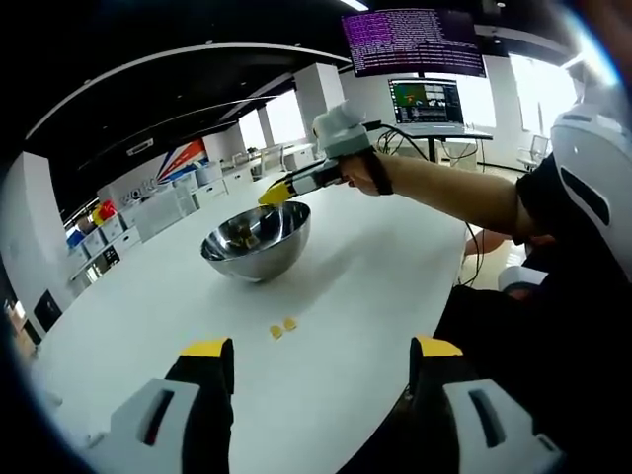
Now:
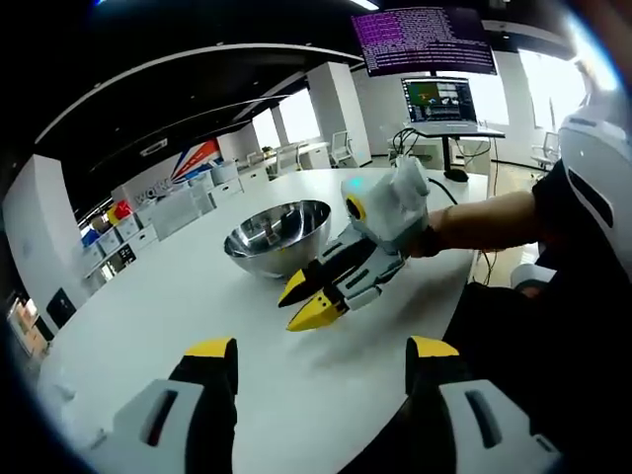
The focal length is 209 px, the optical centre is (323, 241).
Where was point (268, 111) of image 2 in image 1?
[254, 111]
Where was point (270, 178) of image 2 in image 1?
[254, 179]
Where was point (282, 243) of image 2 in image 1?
[261, 246]
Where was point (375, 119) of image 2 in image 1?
hidden
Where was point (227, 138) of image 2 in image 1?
[213, 139]
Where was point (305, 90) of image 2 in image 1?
[292, 91]
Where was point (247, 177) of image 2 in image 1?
[231, 178]
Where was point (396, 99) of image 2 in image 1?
[382, 100]
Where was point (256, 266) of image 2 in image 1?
[233, 269]
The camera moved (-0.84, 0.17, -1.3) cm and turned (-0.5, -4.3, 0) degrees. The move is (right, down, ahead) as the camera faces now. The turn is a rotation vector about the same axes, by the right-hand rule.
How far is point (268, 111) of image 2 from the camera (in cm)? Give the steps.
Match in image 1: (254, 111)
Lens distortion: too large to triangulate
Depth by eye ~ 546.4 cm
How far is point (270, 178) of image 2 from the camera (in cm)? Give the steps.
Match in image 1: (254, 179)
Lens distortion: small
Corrected for the turn = (254, 179) rotated by (0.5, 4.3, 0) degrees = (271, 178)
Parallax in x = 271 - 270 = 1 px, too small to triangulate
Depth by eye ~ 267.8 cm
